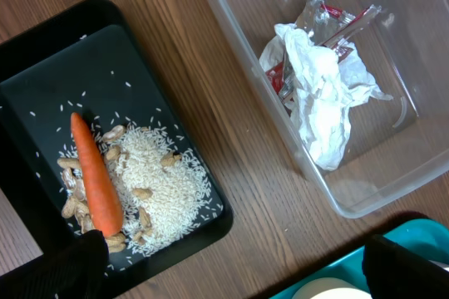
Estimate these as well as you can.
1. If the carrot must end up exactly halfway across the photo, which way does it travel, right or left?
right
2. Would turning the camera right reduce the error in centring the carrot?
no
3. Looking at this photo's reflection in a mirror, which side of the picture is the black tray at (34, 74) on, left or right?
right
